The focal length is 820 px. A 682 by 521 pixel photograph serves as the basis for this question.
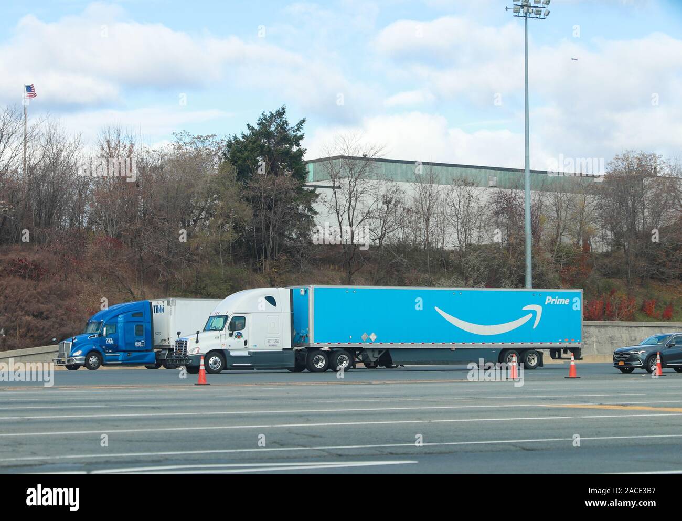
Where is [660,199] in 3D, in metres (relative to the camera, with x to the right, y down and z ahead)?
(25.30, -4.82, 65.12)

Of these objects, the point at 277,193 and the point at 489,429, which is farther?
the point at 277,193

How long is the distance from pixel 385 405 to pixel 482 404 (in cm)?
219

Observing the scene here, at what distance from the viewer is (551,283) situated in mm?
58062

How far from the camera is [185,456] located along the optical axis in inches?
407

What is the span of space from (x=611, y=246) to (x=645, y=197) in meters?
4.72

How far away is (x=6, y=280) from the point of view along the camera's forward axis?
45.5m

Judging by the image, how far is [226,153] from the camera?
59250 mm

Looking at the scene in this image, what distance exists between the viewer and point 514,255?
59812 mm

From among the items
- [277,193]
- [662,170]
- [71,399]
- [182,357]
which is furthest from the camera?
[662,170]

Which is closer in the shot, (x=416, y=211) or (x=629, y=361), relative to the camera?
(x=629, y=361)

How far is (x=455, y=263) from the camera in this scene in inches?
2389

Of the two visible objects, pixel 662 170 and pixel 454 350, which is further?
pixel 662 170

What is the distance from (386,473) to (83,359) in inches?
1176

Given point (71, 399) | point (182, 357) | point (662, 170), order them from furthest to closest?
point (662, 170), point (182, 357), point (71, 399)

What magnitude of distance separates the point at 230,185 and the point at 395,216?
1250 centimetres

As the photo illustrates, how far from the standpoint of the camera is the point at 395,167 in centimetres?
6725

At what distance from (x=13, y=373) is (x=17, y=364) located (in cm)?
922

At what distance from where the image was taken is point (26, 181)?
53125 mm

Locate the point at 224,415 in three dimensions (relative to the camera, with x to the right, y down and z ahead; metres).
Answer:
(-2.14, 2.85, 15.16)

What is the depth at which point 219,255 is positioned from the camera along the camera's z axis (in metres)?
55.9

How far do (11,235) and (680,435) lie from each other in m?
47.6

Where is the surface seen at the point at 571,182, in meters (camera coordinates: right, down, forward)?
(18.94, -6.39, 67.75)
